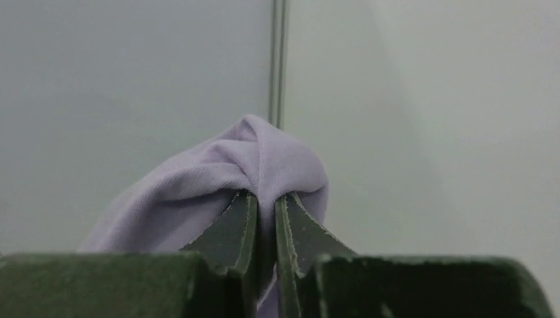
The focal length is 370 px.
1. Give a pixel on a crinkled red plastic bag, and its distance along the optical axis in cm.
This image doesn't seem to have a crinkled red plastic bag in it.
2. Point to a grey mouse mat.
No grey mouse mat in view, so I can't say.
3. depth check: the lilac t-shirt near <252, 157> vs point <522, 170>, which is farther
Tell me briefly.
Looks like point <522, 170>.
